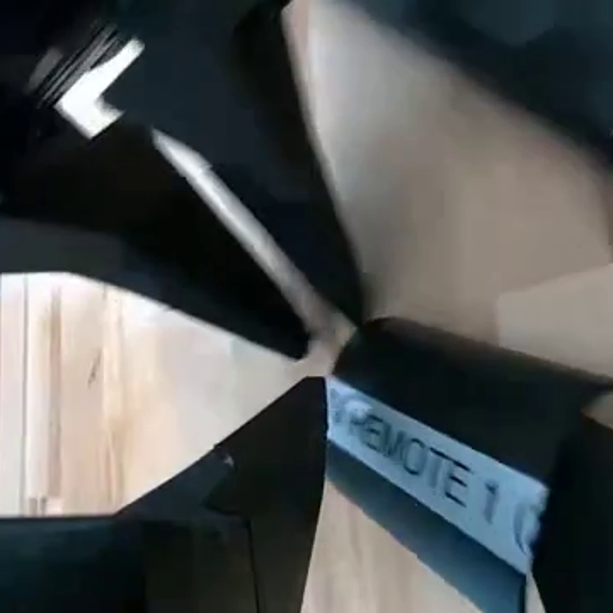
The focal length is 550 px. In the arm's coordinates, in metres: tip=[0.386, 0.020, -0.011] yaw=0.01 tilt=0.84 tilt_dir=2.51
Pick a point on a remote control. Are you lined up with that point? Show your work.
Remote control: pixel (457, 469)
Where the gripper would land if lowered vertically: (410, 399)
Gap right in the picture ~ 0.017 m
Gap up in the picture ~ -0.010 m
Picture right, in the arm's axes = (cos(yaw), sin(yaw)) = (cos(0.01), sin(0.01)) = (1.000, 0.010)
Picture up, in the arm's axes = (-sin(yaw), cos(yaw)) = (-0.010, 1.000)
Move = gap right * picture right + gap up * picture up = 0.017 * (1.000, 0.010) + (-0.010) * (-0.010, 1.000) = (0.017, -0.010) m
Goal = tip + move = (0.386, 0.020) + (0.017, -0.010) = (0.403, 0.010) m
Length of the move = sqrt(0.017**2 + (-0.010)**2) = 0.01972 m
Lined up (within 0.02 m)? 0.01972 < 0.02, so yes
